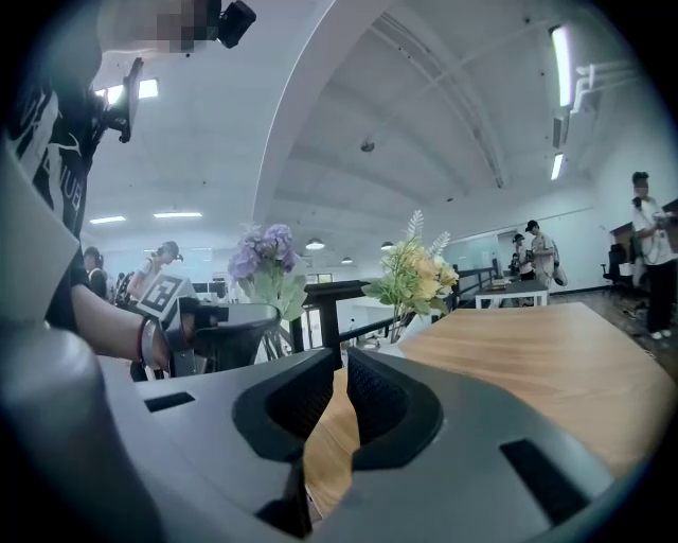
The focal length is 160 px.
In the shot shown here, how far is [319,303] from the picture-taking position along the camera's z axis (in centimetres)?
66.0

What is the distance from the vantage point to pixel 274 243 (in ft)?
0.76

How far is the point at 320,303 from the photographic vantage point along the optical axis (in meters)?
0.66
